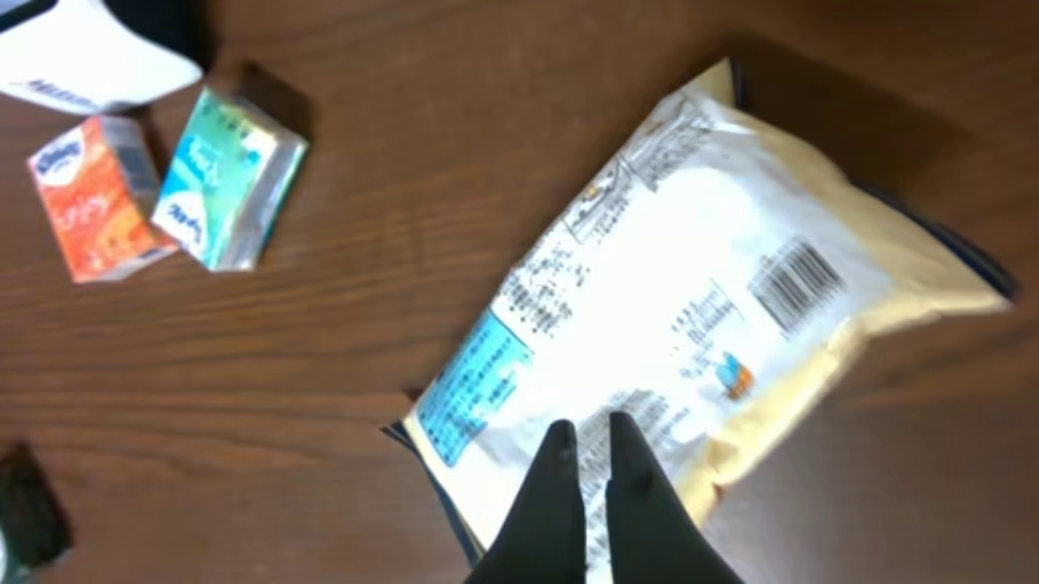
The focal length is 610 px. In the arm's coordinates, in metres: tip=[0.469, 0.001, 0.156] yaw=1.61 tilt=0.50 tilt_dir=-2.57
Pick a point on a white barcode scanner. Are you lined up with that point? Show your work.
White barcode scanner: pixel (85, 49)
Spot straight below the gripper: (656, 360)
Offset right in the picture ≈ -0.260 m
Offset up in the picture ≈ 0.119 m
Picture right, in the arm's axes = (cos(yaw), sin(yaw)) = (cos(1.61), sin(1.61)) = (-0.039, 0.999)
Picture up, in the arm's axes = (-sin(yaw), cos(yaw)) = (-0.999, -0.039)
Move = offset right × picture right + offset up × picture up = -0.260 × (-0.039, 0.999) + 0.119 × (-0.999, -0.039) = (-0.109, -0.264) m
New position = tip + move = (0.469, 0.001) + (-0.109, -0.264) = (0.360, -0.263) m
Distance to move = √((-0.109)² + (-0.264)²) = 0.286 m
Lined up (within 0.02 m)? 0.286 ≥ 0.02, so no
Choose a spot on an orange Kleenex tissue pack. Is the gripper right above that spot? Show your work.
Orange Kleenex tissue pack: pixel (91, 168)
Spot straight below the gripper: (656, 360)
Offset right in the picture ≈ -0.291 m
Offset up in the picture ≈ 0.070 m
Picture right, in the arm's axes = (cos(yaw), sin(yaw)) = (cos(1.61), sin(1.61)) = (-0.039, 0.999)
Picture up, in the arm's axes = (-sin(yaw), cos(yaw)) = (-0.999, -0.039)
Move = offset right × picture right + offset up × picture up = -0.291 × (-0.039, 0.999) + 0.070 × (-0.999, -0.039) = (-0.059, -0.293) m
New position = tip + move = (0.469, 0.001) + (-0.059, -0.293) = (0.410, -0.292) m
Distance to move = √((-0.059)² + (-0.293)²) = 0.299 m
Lined up (within 0.02 m)? 0.299 ≥ 0.02, so no
